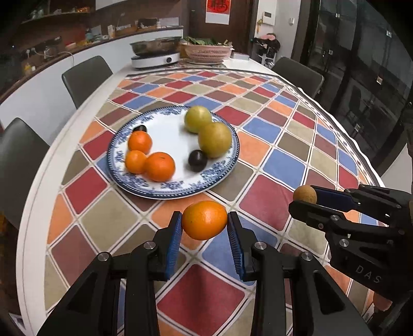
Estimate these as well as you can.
Please tell me the depth of the white cooker seen at (x=155, y=60) as seen from the camera. Measure in mm. Tell me briefly.
Depth: 553 mm.
what is distance between the spot at pixel (x=193, y=142) and the white cooker seen at (x=155, y=60)
Measure in mm. Tell me briefly.
Close to 586 mm.
how far away is the spot at pixel (x=281, y=90) from the camera in this shot
Measure in mm. Tell me briefly.
About 490 mm.
The spot at pixel (x=321, y=131): less than 800 mm from camera? Answer yes or no.
Yes.
Of the spot at pixel (x=177, y=283) and the spot at pixel (x=174, y=126), which one is farther from the camera? Tell me briefly.
The spot at pixel (x=174, y=126).
I need to know which of the spot at pixel (x=310, y=225) and the spot at pixel (x=193, y=142) is farther from the camera. Tell me briefly.
The spot at pixel (x=193, y=142) is more distant.
how far away is the spot at pixel (x=326, y=108) from the camera in this shot
Measure in mm. Tell me briefly.
The depth is 1172 mm.
